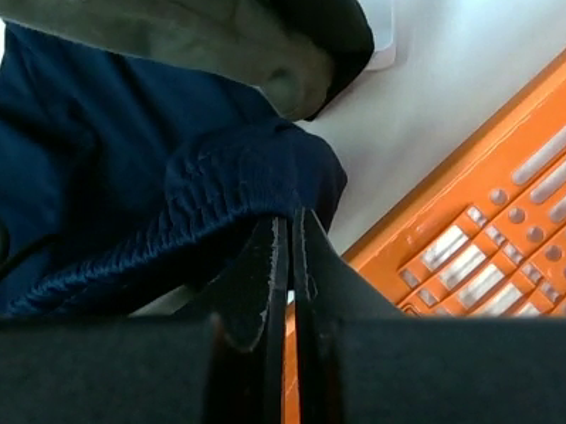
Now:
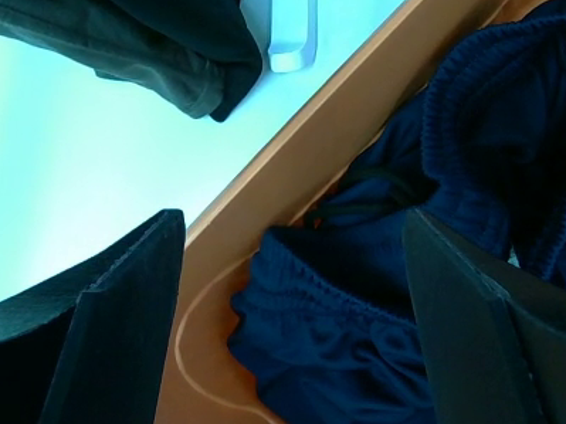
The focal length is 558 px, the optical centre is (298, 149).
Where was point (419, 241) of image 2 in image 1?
on the gripper
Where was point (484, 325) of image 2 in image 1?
on the gripper
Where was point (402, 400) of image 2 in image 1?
out of view
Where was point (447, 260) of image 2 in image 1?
on the gripper
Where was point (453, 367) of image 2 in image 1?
on the gripper
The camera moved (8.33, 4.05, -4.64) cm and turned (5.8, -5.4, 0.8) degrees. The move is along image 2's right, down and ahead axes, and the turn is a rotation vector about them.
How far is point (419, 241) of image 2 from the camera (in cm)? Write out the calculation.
Same point in image 1: it moves with the camera, so can't triangulate
Depth by eye ≈ 13.3 cm
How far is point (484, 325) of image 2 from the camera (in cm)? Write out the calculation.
Same point in image 1: it moves with the camera, so can't triangulate
Depth by eye ≈ 8.7 cm
